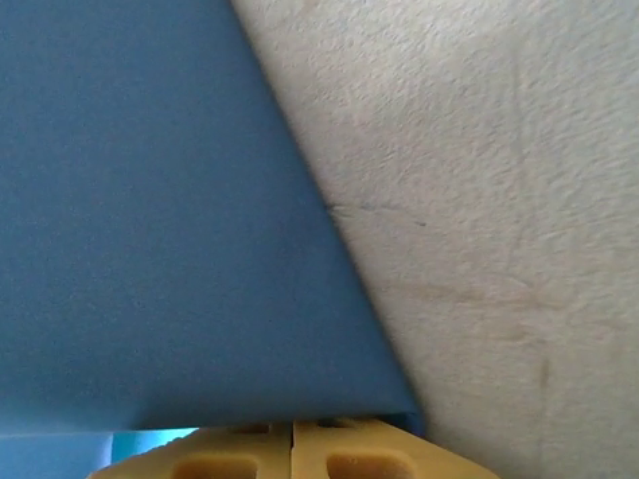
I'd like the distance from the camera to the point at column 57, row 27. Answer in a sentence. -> I'd say 7 centimeters.
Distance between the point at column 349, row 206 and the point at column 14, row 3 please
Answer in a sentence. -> It's about 6 centimeters.
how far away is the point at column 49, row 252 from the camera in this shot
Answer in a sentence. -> It's roughly 6 centimeters from the lens.
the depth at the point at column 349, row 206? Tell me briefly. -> Close to 8 centimeters.
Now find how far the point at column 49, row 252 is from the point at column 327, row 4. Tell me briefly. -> ~5 centimeters
